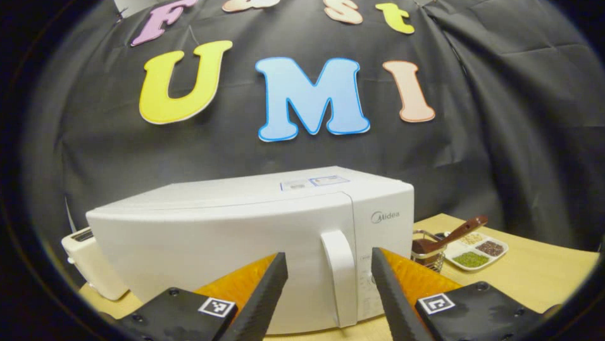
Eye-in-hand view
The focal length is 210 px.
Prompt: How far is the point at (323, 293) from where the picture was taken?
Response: 18.9 cm

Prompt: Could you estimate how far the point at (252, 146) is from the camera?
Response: 56.3 cm

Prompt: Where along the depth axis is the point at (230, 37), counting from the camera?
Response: 55.0 cm

